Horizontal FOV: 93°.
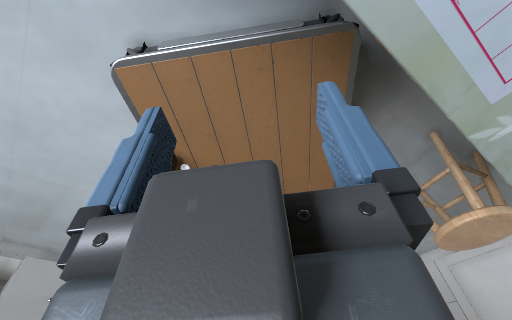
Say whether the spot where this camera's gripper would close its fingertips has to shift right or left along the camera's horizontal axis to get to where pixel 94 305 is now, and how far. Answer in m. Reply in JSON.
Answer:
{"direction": "left", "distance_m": 0.030}

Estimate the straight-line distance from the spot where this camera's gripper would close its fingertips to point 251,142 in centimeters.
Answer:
56.3

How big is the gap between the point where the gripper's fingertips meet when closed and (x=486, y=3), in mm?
274

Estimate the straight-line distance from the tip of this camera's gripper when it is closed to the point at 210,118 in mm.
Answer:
519

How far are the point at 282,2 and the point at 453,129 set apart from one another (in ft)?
2.59

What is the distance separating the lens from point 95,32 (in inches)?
24.44

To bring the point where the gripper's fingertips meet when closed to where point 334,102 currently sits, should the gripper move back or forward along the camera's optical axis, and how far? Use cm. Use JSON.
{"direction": "back", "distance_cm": 3.0}

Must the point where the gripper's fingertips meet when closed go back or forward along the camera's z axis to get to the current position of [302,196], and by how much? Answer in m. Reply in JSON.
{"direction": "back", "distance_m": 0.081}

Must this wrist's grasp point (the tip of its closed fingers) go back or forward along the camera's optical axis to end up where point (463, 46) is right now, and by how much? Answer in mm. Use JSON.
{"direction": "forward", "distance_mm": 107}

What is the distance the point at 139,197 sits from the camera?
0.366 ft

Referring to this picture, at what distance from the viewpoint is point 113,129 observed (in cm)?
83.0

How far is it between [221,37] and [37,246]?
1.58m

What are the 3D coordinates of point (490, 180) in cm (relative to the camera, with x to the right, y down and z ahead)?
(87.0, 7.6, 89.9)

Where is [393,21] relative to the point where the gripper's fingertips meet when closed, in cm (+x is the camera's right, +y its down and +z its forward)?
(14.6, -10.9, 8.7)

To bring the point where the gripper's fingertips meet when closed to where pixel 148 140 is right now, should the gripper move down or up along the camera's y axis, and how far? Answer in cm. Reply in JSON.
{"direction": "down", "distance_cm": 1.9}

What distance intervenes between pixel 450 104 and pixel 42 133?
1106 millimetres

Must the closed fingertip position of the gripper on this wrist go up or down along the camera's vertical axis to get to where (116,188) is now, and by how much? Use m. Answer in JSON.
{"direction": "down", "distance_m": 0.041}

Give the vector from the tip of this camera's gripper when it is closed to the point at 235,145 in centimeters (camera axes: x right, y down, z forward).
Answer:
(-5.2, -1.4, 56.7)

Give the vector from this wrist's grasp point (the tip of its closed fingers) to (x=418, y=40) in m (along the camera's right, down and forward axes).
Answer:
(0.181, -0.097, 0.101)

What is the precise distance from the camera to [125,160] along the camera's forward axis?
0.373ft
